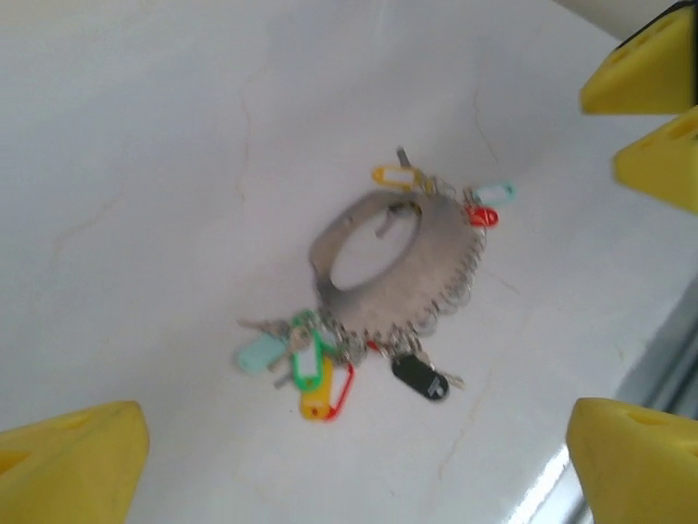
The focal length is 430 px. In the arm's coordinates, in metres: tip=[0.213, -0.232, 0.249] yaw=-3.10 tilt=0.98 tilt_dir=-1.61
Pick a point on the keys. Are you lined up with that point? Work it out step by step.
Keys: pixel (311, 366)
Going straight down, the gripper lands at: (318, 482)
Error right in the picture: about -0.009 m
Error up in the picture: about 0.078 m
Picture right, in the arm's axes = (cos(yaw), sin(yaw)) = (cos(-3.10), sin(-3.10)) = (-0.999, -0.042)
Picture up, in the arm's axes = (-sin(yaw), cos(yaw)) = (0.042, -0.999)
Move = error right * picture right + error up * picture up = -0.009 * (-0.999, -0.042) + 0.078 * (0.042, -0.999) = (0.012, -0.078) m
Target = tip + move = (0.213, -0.232) + (0.012, -0.078) = (0.225, -0.310) m
Distance to move = sqrt(0.012^2 + (-0.078)^2) = 0.079 m
Lined up (within 0.02 m)? 0.079 >= 0.02, so no
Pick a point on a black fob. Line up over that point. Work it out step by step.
Black fob: pixel (419, 374)
Going straight down, the gripper lands at: (318, 482)
Error right in the picture: about 0.076 m
Error up in the picture: about 0.075 m
Picture right, in the arm's axes = (cos(yaw), sin(yaw)) = (cos(-3.10), sin(-3.10)) = (-0.999, -0.042)
Picture up, in the arm's axes = (-sin(yaw), cos(yaw)) = (0.042, -0.999)
Move = error right * picture right + error up * picture up = 0.076 * (-0.999, -0.042) + 0.075 * (0.042, -0.999) = (-0.073, -0.078) m
Target = tip + move = (0.213, -0.232) + (-0.073, -0.078) = (0.140, -0.310) m
Distance to move = sqrt((-0.073)^2 + (-0.078)^2) = 0.107 m
Lined up before the move (within 0.02 m)? 0.107 >= 0.02, so no
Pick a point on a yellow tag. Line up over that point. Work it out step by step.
Yellow tag: pixel (393, 175)
Going straight down, the gripper lands at: (318, 482)
Error right in the picture: about 0.065 m
Error up in the picture: about 0.275 m
Picture right, in the arm's axes = (cos(yaw), sin(yaw)) = (cos(-3.10), sin(-3.10)) = (-0.999, -0.042)
Picture up, in the arm's axes = (-sin(yaw), cos(yaw)) = (0.042, -0.999)
Move = error right * picture right + error up * picture up = 0.065 * (-0.999, -0.042) + 0.275 * (0.042, -0.999) = (-0.053, -0.277) m
Target = tip + move = (0.213, -0.232) + (-0.053, -0.277) = (0.160, -0.509) m
Distance to move = sqrt((-0.053)^2 + (-0.277)^2) = 0.282 m
Lined up before the move (within 0.02 m)? 0.282 >= 0.02, so no
